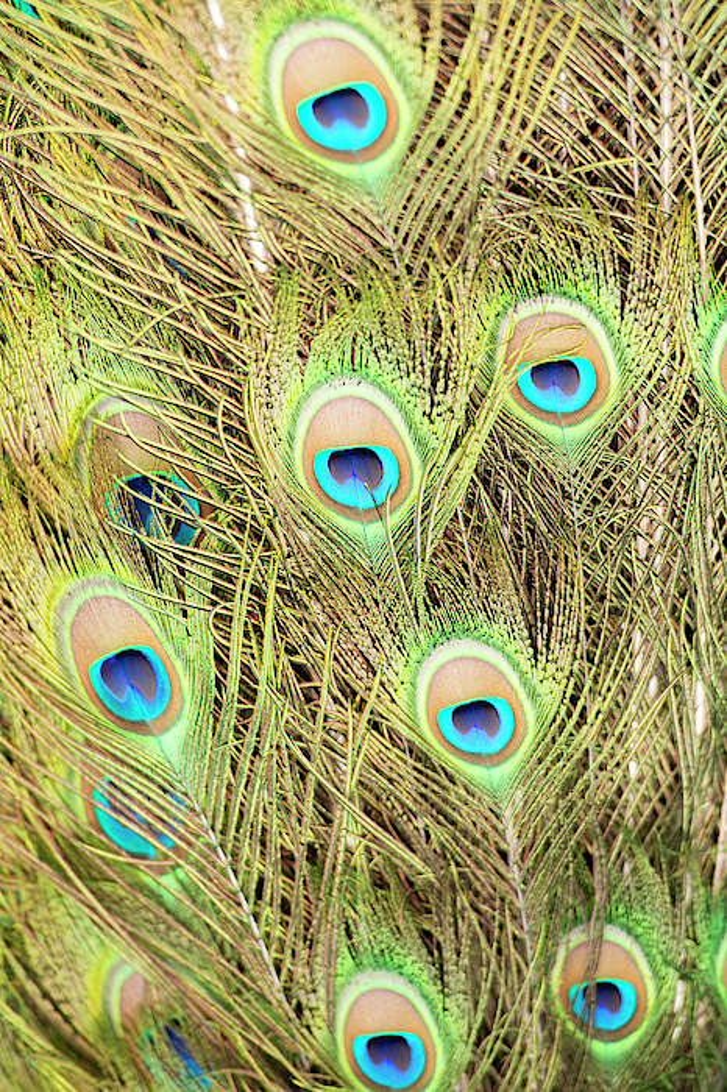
the peacock feather eyespot seen at x=337, y=94 breadth - 4 centimetres
